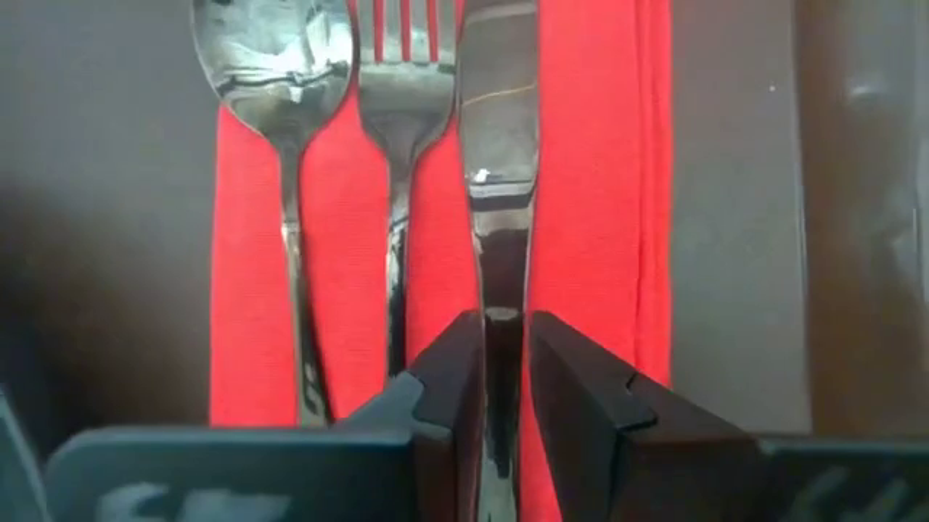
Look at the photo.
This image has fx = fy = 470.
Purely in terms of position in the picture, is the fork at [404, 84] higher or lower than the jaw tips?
Higher.
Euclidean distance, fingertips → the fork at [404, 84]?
67mm.
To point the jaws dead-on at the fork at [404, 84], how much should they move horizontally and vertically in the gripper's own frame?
26mm left, 55mm up.
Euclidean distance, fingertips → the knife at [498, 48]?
70mm.
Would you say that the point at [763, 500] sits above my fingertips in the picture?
No.
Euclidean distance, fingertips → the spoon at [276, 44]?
91mm.
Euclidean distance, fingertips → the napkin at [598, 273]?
25mm.
